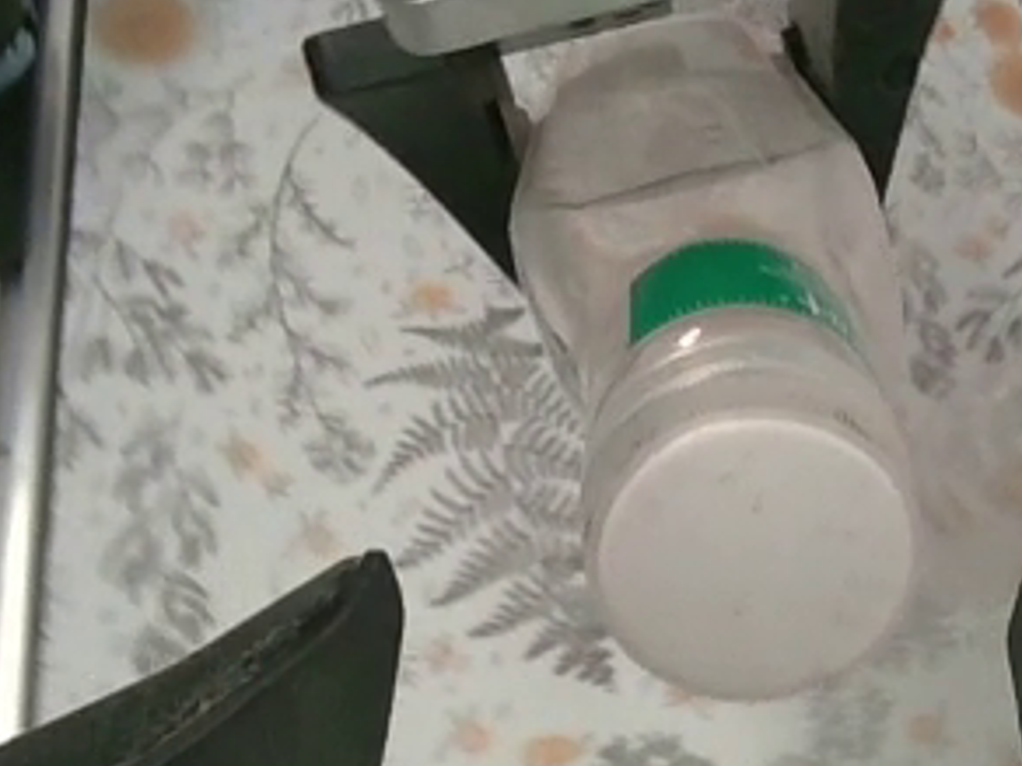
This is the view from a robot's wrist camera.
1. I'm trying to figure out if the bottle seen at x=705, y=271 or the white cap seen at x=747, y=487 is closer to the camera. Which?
white cap
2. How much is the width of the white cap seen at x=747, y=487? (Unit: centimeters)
3.7
